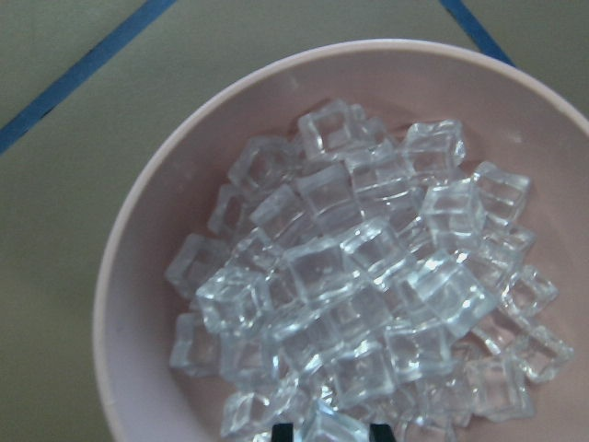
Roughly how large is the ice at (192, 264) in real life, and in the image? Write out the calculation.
True span: about 2.7 cm
Endpoints: (173, 285), (215, 239)
Span in pixels = sqrt((215 - 173)^2 + (285 - 239)^2) = 62 px
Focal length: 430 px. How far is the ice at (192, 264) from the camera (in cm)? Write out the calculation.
Depth = focal length * true span / span in pixels = 430 * 2.7 / 62 = 18.7 cm
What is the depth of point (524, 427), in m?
0.19
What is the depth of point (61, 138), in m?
0.23
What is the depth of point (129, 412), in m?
0.15
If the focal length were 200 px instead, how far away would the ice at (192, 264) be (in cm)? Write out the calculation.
Depth = focal length * true span / span in pixels = 200 * 2.7 / 62 = 8.7 cm
